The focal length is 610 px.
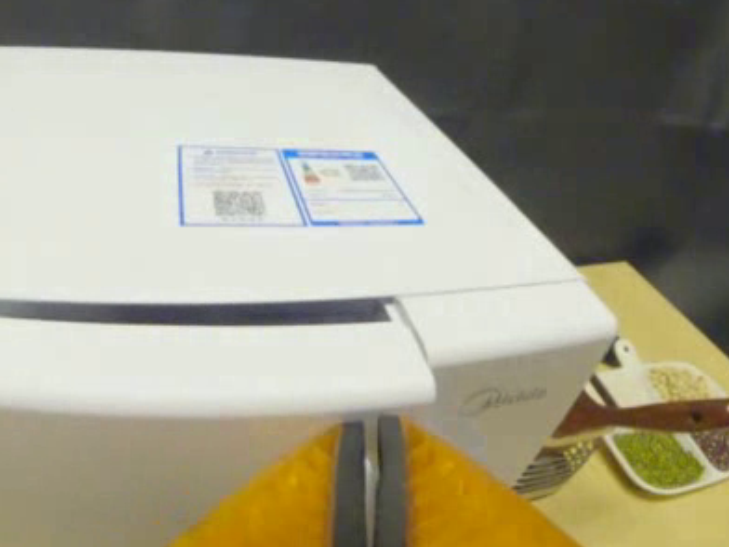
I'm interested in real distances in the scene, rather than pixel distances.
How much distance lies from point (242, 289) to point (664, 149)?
692 mm

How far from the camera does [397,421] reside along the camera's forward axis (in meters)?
0.154

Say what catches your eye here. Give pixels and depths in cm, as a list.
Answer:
- white microwave oven (53, 304): 16.2 cm
- small label (311, 181): 24.3 cm
- white divided dish (679, 451): 45.9 cm

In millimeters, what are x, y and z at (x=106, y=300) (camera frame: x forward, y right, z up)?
(167, -76, -12)

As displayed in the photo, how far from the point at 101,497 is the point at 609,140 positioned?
68.3 cm

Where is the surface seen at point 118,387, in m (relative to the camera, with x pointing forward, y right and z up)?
(0.145, -0.064, -0.036)

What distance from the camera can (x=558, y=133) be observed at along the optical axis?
648 millimetres

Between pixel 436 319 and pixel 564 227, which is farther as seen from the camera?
pixel 564 227

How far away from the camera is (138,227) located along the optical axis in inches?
7.74

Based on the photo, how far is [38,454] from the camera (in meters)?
0.153

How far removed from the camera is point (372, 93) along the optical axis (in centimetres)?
33.9

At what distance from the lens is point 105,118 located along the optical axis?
25.8cm

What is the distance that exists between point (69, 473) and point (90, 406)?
42mm

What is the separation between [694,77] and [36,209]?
0.753 meters

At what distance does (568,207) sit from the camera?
0.711 metres

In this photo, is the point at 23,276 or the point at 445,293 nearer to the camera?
the point at 23,276

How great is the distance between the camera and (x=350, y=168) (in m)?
0.258

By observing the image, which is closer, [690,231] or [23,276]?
[23,276]
